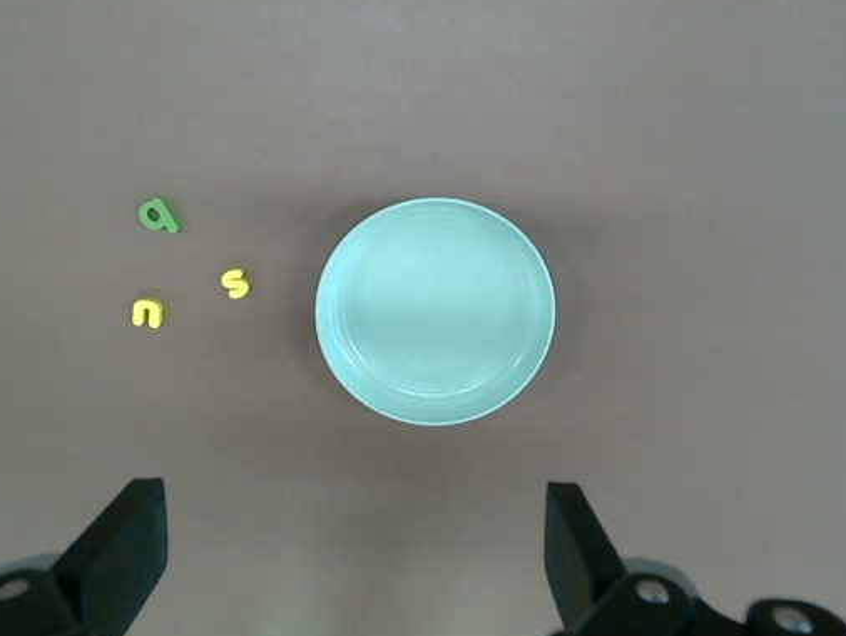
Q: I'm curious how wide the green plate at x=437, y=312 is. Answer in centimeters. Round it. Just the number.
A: 20
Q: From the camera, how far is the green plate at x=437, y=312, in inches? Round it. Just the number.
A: 22
